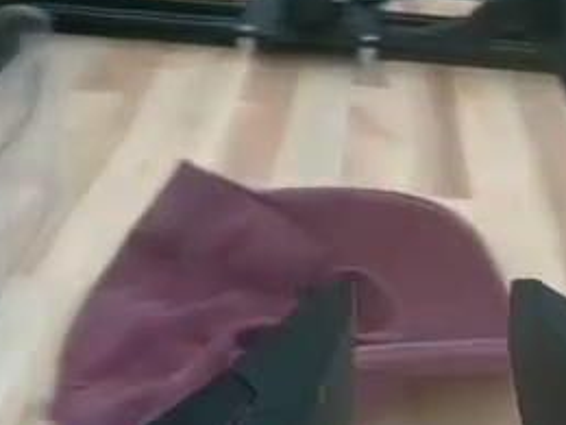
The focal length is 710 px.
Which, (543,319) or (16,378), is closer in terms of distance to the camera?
(543,319)

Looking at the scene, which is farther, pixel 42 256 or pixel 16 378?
pixel 42 256

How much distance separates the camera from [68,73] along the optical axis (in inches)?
23.59

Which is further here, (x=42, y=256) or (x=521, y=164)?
(x=521, y=164)

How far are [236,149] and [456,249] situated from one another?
0.200 metres

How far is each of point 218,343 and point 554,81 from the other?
42.6 cm

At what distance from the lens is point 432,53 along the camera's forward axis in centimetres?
62.5

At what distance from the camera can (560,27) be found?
0.980ft

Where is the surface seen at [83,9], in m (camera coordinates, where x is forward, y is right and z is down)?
(0.667, -0.180, -0.186)

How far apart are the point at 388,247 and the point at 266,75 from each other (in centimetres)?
27.8

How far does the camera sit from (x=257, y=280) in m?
0.345

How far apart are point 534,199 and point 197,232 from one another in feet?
0.759

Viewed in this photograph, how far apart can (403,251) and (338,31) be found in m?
0.317

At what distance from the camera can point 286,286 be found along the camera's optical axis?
0.343 metres

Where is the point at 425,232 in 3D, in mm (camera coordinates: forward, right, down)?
(365, 75, 10)

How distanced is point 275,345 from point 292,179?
391 millimetres

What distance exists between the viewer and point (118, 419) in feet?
0.958

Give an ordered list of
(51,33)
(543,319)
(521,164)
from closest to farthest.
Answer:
1. (543,319)
2. (521,164)
3. (51,33)

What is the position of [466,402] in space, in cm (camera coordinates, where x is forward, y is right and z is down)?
(32.1, 8.6, 8.8)

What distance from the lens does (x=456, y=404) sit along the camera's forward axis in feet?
1.053

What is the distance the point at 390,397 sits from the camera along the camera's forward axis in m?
0.324

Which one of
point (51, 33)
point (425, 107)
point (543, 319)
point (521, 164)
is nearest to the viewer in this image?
point (543, 319)

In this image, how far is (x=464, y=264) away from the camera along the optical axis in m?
0.349
